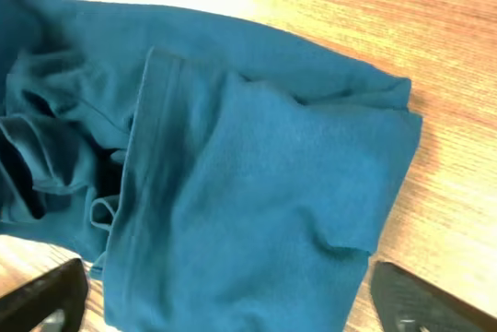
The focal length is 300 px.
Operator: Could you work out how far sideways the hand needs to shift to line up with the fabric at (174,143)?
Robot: left by 4.4 cm
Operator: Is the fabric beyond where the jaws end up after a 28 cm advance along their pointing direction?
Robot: no
